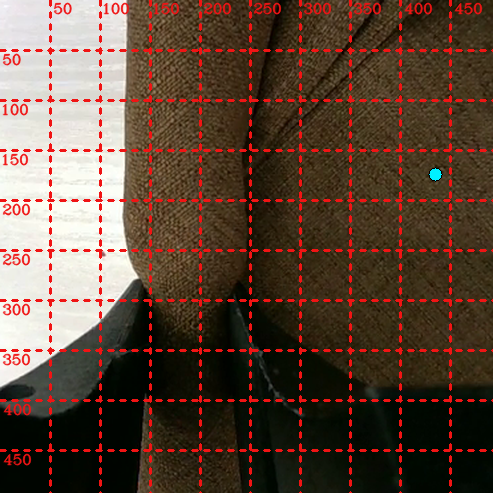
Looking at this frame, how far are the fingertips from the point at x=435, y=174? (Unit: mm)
74
